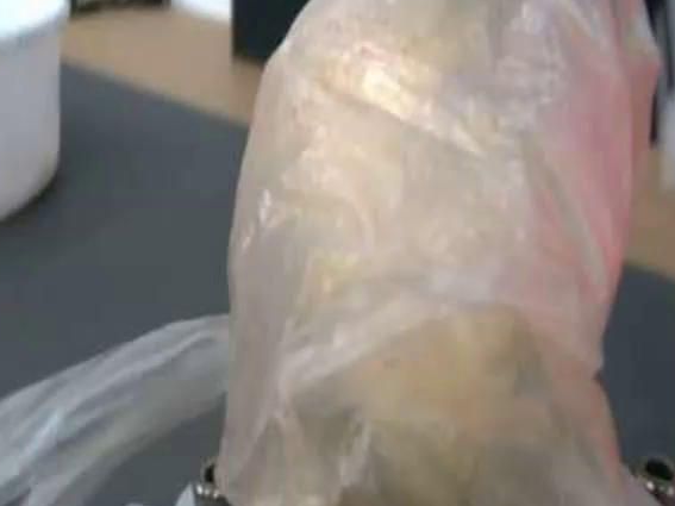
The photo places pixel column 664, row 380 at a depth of 0.341 m.
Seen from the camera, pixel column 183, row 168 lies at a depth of 0.492 m.
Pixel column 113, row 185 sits 0.465 m from the camera.
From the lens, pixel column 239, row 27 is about 0.698 m away.
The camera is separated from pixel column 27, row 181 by 0.410 m.
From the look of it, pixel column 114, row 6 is 0.835 m from the camera.
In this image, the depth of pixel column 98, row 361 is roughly 0.305 m.
